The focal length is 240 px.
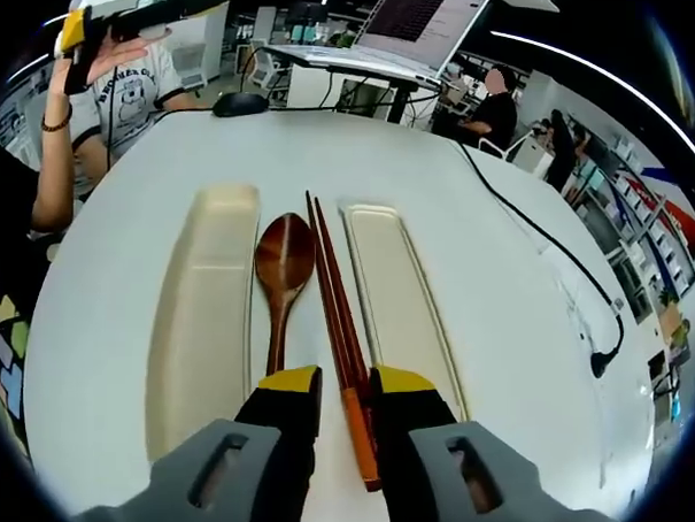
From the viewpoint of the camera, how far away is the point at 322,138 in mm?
303

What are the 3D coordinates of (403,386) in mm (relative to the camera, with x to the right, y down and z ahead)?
(22, 49, 83)

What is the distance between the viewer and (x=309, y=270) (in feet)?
0.50

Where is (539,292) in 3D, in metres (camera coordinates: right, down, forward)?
(0.223, 0.038, 0.215)

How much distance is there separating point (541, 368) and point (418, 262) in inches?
6.27

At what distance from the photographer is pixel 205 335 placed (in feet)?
0.38

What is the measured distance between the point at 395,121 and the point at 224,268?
0.59 metres

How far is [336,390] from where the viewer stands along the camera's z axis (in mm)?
119

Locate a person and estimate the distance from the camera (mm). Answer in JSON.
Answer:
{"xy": [494, 109], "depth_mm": 1311}

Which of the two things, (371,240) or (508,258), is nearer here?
(371,240)

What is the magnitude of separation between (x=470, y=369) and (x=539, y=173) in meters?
3.18

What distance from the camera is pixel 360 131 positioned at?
35.0cm

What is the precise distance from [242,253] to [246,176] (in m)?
0.10

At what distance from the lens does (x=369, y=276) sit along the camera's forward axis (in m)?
0.17

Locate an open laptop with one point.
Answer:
[414, 23]

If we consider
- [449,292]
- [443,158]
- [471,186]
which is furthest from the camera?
[443,158]

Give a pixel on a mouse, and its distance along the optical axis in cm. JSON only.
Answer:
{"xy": [241, 102], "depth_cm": 30.7}

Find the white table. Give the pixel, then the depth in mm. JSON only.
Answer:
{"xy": [501, 246], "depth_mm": 246}

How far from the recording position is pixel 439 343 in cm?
15.0

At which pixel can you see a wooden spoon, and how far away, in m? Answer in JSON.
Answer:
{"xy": [282, 265], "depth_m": 0.145}

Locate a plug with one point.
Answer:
(603, 360)

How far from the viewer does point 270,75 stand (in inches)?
66.16
